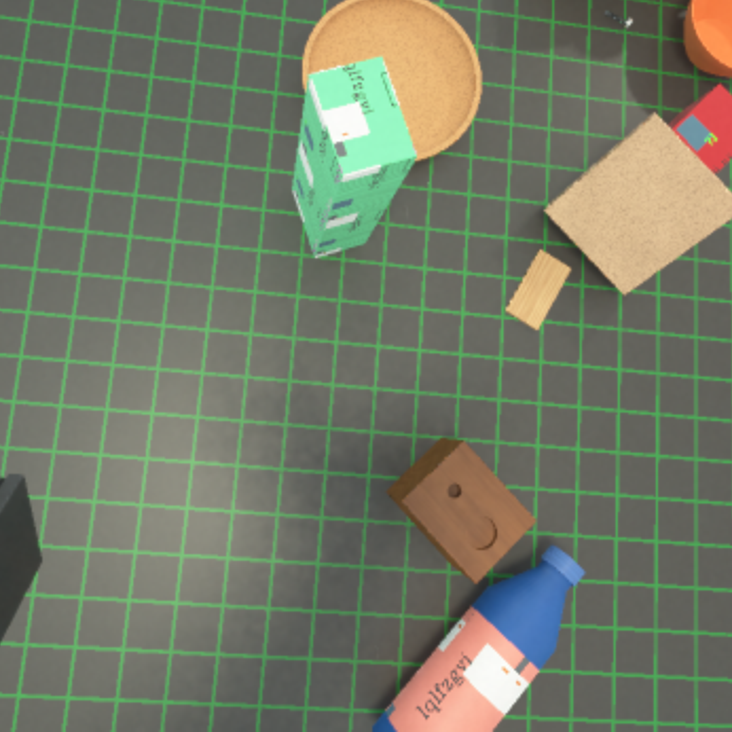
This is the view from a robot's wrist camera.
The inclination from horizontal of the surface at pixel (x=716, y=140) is 0 degrees.
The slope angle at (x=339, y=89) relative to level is 0 degrees.
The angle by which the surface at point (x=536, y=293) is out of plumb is 90 degrees.
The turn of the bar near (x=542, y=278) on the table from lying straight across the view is 59 degrees.
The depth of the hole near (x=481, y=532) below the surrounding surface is 0.6 cm.
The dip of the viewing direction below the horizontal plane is 80 degrees.
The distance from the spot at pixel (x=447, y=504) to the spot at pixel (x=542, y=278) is 21.4 cm.
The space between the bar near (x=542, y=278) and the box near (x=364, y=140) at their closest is 13.1 cm.
